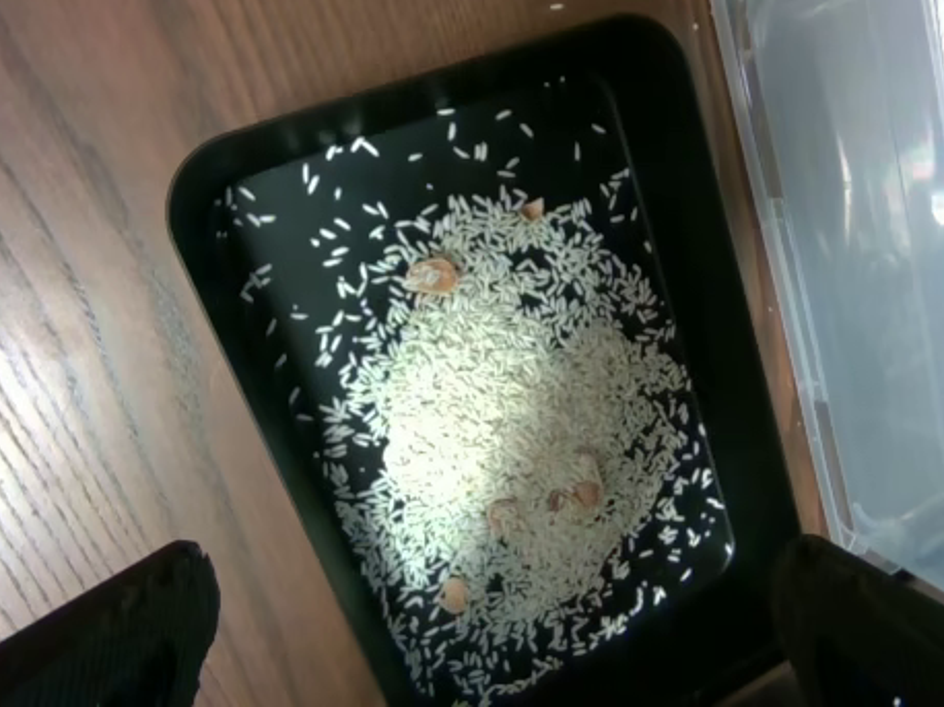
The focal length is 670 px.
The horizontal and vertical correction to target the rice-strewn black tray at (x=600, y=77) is 46 mm to the right and 47 mm up.
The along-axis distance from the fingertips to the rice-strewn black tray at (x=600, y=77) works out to 224 mm.
